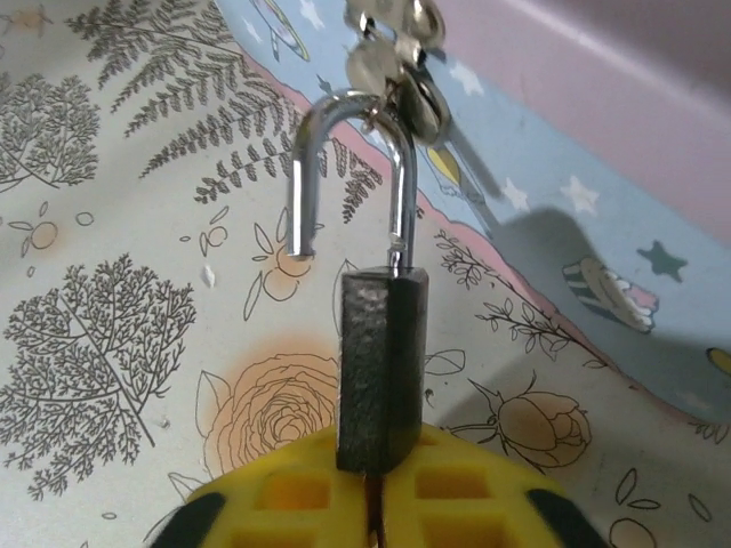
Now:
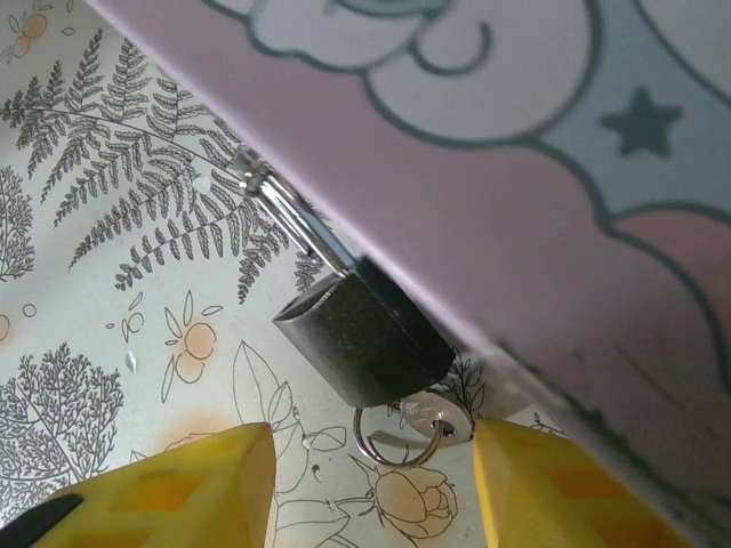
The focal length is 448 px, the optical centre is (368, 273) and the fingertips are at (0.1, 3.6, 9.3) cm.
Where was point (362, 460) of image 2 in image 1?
[483, 385]
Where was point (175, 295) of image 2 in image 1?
[267, 211]
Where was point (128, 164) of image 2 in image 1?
[220, 84]
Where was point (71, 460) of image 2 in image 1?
[122, 380]
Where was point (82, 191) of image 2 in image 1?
[163, 105]
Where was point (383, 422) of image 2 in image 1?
[506, 348]
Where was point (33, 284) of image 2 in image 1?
[93, 193]
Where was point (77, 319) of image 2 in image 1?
[144, 230]
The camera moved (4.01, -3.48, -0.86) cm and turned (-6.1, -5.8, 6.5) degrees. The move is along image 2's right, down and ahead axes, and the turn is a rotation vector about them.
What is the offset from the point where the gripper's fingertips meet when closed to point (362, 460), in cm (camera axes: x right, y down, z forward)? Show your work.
In image 1: (483, 385)
Lens distortion: small
With the camera's turn undone = (483, 385) rotated by (6.1, 5.8, -6.5) degrees = (540, 322)
Disparity in x = 540 − 362 = 178 px
Pixels from centre = 540 − 368 = 172 px
Depth = (focal length × move right − pixels from centre × move ahead) / disparity = (448 × 4.01 − 172 × (-0.86)) / 178 = (1796.48 − (-147.92)) / 178 = 1944.4 / 178 = 10.9 cm
Right of the camera = (x − centre x) × depth / focal length = (362 − 368) × 10.9 / 448 = -0.1 cm
Down from the camera = (y − centre y) × depth / focal length = (460 − 273) × 10.9 / 448 = 4.5 cm
Offset = (right, down, depth) − fingertips = (-0.1, 4.5, 10.9) − (0.1, 3.6, 9.3) = (-0.2, 0.9, 1.6) cm
Between the fingers? maybe
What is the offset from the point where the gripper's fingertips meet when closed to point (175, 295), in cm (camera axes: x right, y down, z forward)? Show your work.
In image 1: (267, 211)
Lens distortion: small
With the camera's turn undone = (267, 211) rotated by (6.1, 5.8, -6.5) degrees = (303, 173)
Disparity in x = 303 − 175 = 128 px
Pixels from centre = 303 − 368 = -65 px
Depth = (focal length × move right − pixels from centre × move ahead) / disparity = (448 × 4.01 − (-65) × (-0.86)) / 128 = (1796.48 − 55.9) / 128 = 1740.58 / 128 = 13.6 cm
Right of the camera = (x − centre x) × depth / focal length = (175 − 368) × 13.6 / 448 = -5.9 cm
Down from the camera = (y − centre y) × depth / focal length = (295 − 273) × 13.6 / 448 = 0.7 cm
Offset = (right, down, depth) − fingertips = (-5.9, 0.7, 13.6) − (0.1, 3.6, 9.3) = (-6.0, -2.9, 4.3) cm
Between the fingers? no
